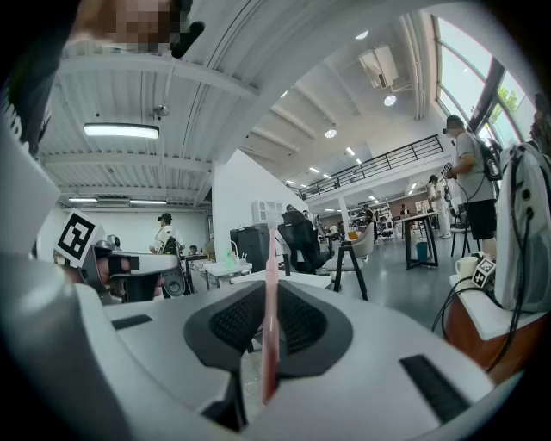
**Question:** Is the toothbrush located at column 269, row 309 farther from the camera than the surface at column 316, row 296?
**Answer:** Yes

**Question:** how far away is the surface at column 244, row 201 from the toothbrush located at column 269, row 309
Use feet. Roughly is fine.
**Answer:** 11 ft

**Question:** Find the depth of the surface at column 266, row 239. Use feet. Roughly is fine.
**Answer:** 7 ft

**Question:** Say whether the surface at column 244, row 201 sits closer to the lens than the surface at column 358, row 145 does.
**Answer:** Yes

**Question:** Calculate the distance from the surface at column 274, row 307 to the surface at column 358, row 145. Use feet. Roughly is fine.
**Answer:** 24 ft

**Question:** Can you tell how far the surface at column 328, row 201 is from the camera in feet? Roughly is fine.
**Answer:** 19 ft

